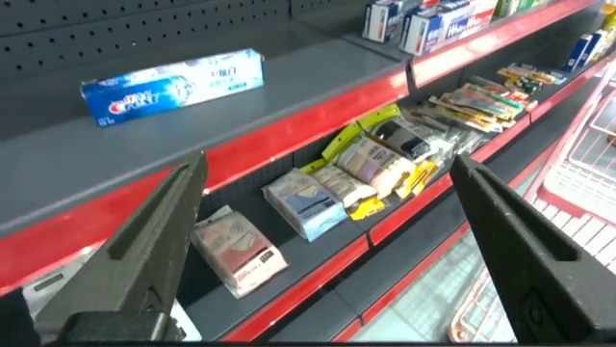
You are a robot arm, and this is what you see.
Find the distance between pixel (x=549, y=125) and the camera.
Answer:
69.3 inches.
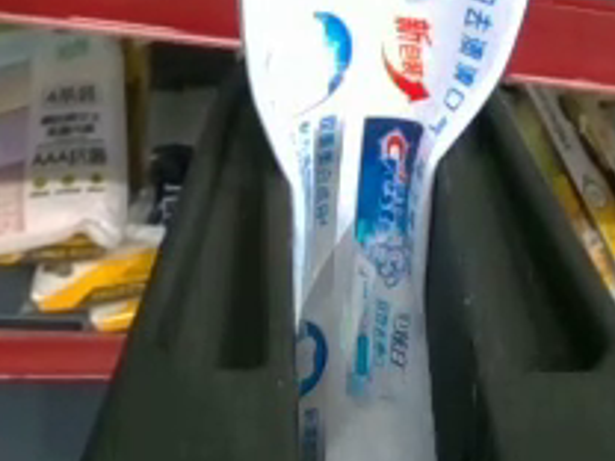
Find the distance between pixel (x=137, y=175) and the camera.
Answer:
26.3 inches.
